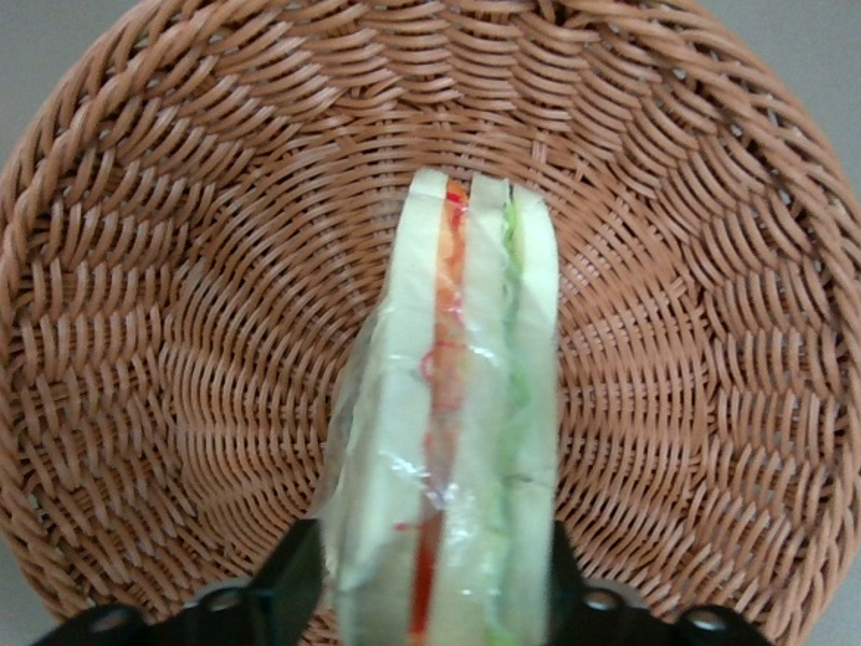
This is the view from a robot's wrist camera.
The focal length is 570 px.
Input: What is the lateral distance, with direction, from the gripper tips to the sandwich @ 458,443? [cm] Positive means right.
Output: 0.8
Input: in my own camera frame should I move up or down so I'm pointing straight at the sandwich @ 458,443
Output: up
